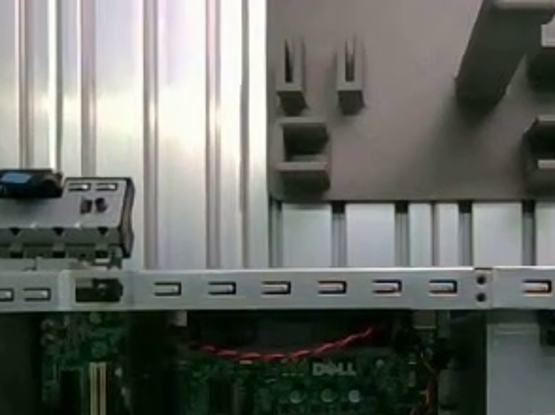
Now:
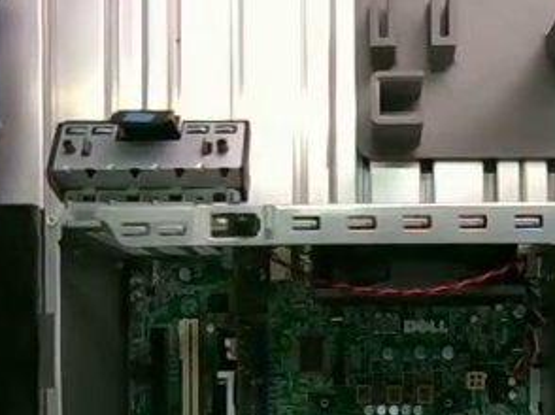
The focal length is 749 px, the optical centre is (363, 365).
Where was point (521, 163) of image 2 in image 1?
[433, 204]
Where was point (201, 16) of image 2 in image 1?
[114, 58]
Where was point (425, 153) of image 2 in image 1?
[335, 196]
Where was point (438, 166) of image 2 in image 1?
[350, 208]
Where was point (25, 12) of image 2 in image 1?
out of view
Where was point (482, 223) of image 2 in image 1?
[341, 288]
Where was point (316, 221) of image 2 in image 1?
[177, 287]
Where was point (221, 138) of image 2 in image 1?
[101, 197]
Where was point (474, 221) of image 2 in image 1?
[334, 287]
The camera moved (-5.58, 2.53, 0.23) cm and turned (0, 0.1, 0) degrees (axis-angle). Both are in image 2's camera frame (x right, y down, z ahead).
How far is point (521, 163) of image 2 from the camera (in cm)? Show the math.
Match in image 1: (433, 204)
Lens distortion: small
Without the rotation = (433, 204) rotated by (0, -0.1, 0) degrees = (432, 204)
Disparity in x = 432 - 521 = -89 px
Pixels from centre = 432 - 363 = 69 px
Depth = (focal length * move right - pixels from centre * move ahead) / disparity = (749 * (-5.58) - 69 * 0.23) / (-89) = (-4179.42 - 15.87) / (-89) = -4195.29 / (-89) = 47.1 cm
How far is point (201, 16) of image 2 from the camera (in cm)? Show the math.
Match in image 1: (114, 58)
Lens distortion: small
Without the rotation = (114, 58) rotated by (0, -0.1, 0) degrees = (113, 58)
Disparity in x = 113 - 201 = -88 px
Pixels from centre = 113 - 363 = -250 px
Depth = (focal length * move right - pixels from centre * move ahead) / disparity = (749 * (-5.58) - (-250) * 0.23) / (-88) = (-4179.42 - (-57.5)) / (-88) = -4121.92 / (-88) = 46.8 cm
